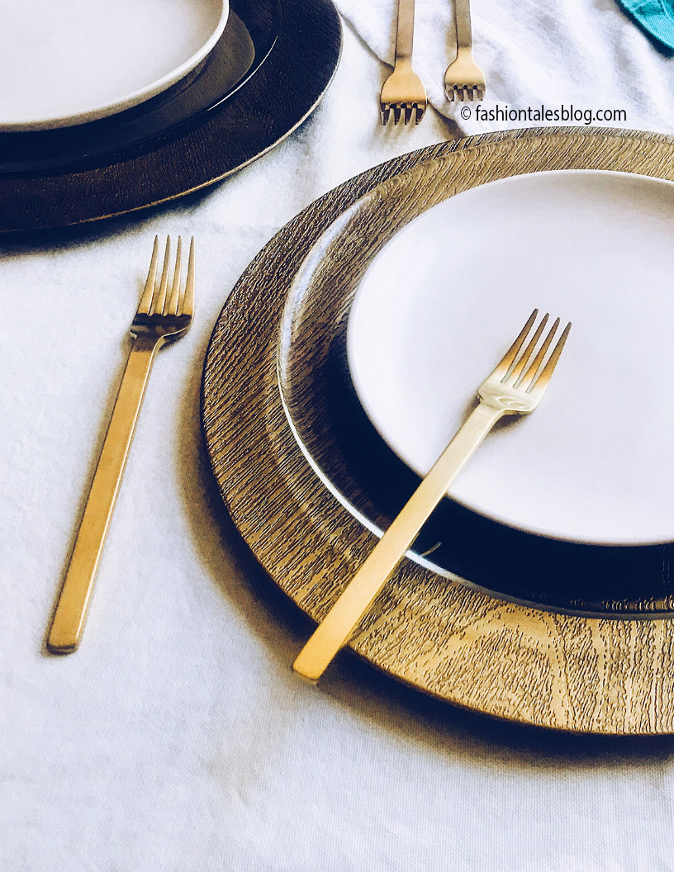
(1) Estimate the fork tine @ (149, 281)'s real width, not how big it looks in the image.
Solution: around 0.3 cm
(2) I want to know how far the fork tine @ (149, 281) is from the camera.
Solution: around 41.1 cm
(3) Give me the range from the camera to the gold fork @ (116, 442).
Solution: around 35.6 cm
